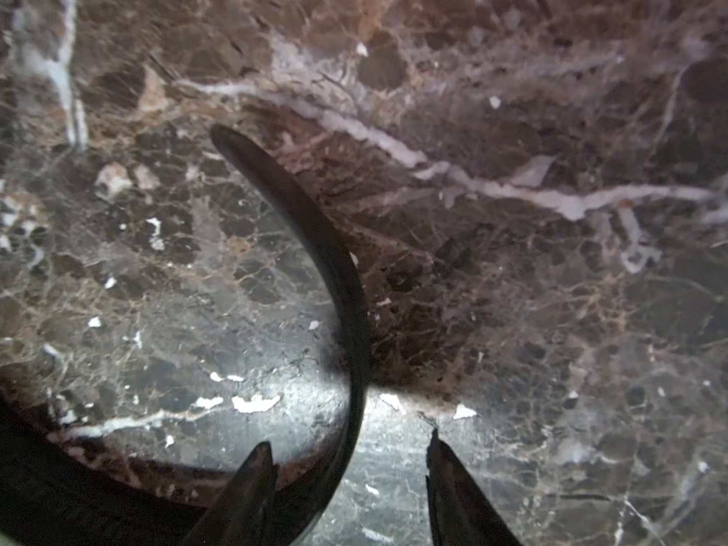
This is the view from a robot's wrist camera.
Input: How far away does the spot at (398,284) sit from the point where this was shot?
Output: 11.6 cm.
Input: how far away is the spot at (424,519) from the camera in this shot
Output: 12.8 cm.
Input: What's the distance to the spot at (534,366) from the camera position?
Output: 11.6 cm.
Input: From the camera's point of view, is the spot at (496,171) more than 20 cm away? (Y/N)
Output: N.
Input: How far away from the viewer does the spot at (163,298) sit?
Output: 12.6 cm.
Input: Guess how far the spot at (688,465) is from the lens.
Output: 11.6 cm.
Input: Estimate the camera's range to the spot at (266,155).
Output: 11.4 cm.
